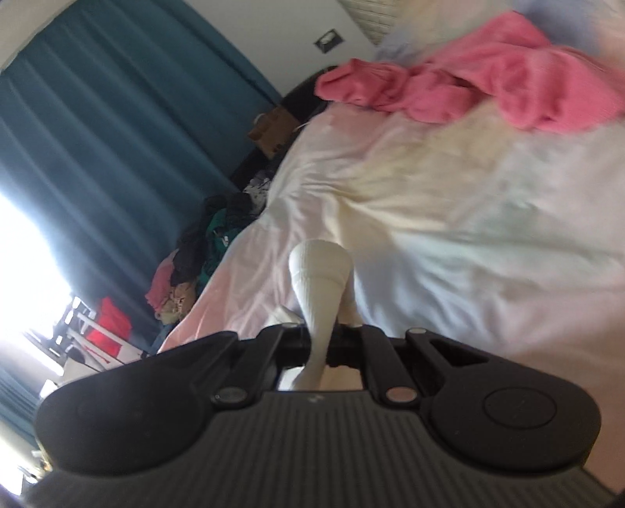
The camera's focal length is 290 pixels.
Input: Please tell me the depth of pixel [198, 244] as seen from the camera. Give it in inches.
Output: That's 51.7 inches.
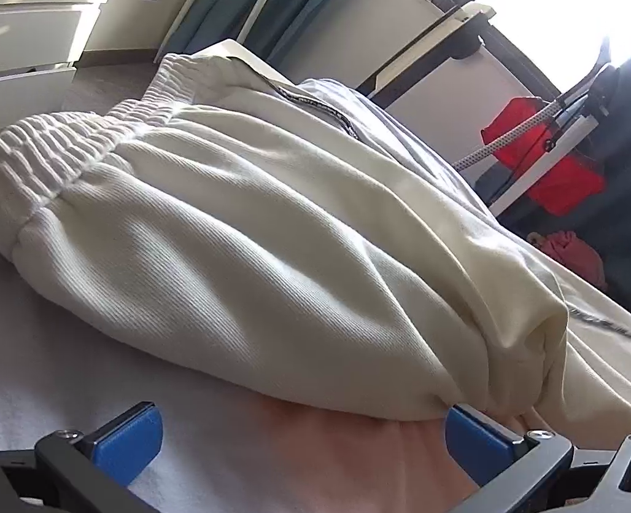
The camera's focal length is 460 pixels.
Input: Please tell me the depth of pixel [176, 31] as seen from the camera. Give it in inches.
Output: That's 68.6 inches.
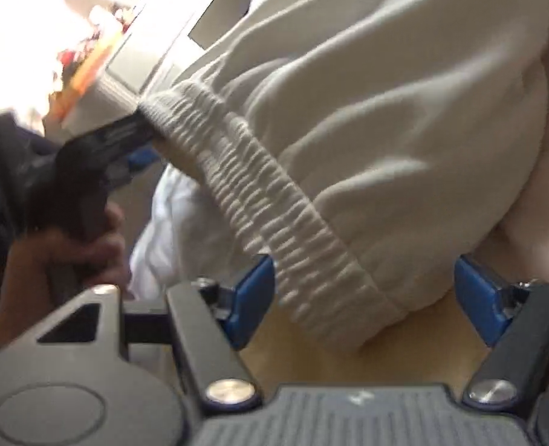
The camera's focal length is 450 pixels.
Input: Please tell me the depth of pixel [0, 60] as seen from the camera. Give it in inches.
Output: That's 52.2 inches.
